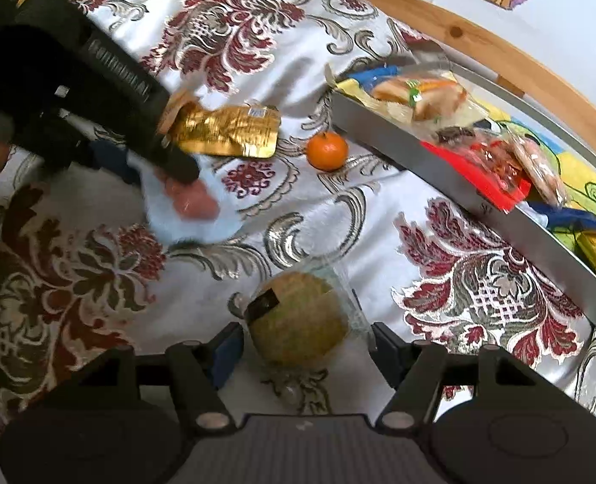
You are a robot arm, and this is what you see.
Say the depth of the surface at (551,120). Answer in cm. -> 29.3 centimeters
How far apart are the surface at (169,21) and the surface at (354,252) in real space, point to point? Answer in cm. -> 30.8 centimeters
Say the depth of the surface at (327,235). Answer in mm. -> 197 millimeters
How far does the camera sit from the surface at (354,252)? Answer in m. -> 0.195 meters
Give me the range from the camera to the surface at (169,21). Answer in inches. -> 10.2 inches
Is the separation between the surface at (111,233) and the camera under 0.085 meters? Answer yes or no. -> no
